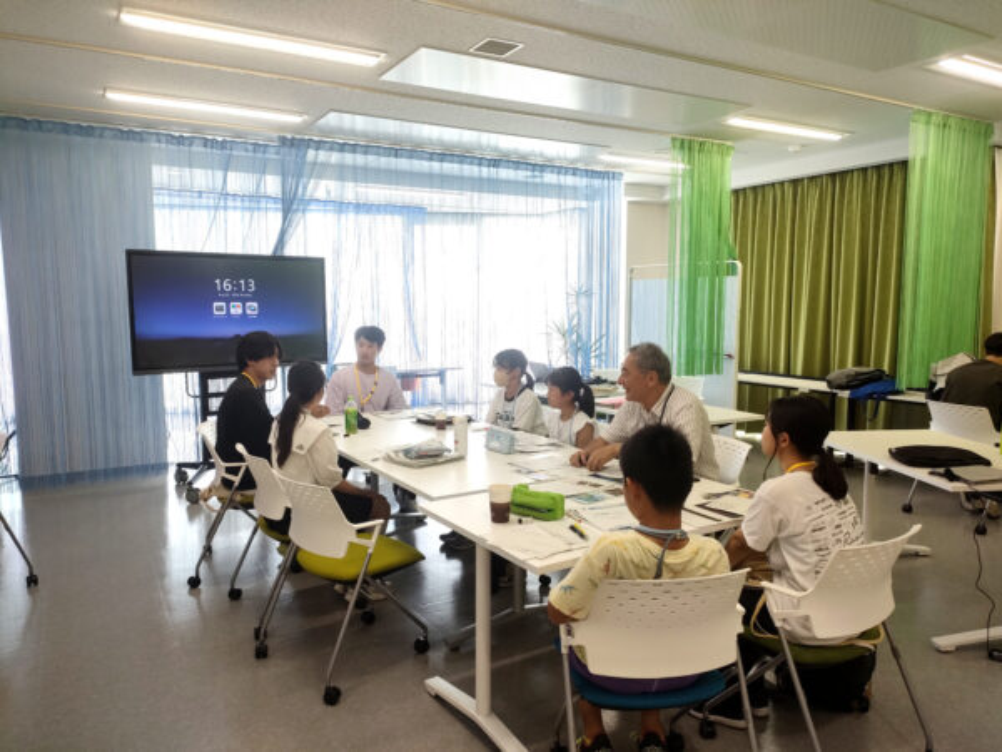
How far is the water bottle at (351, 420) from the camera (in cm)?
451.0
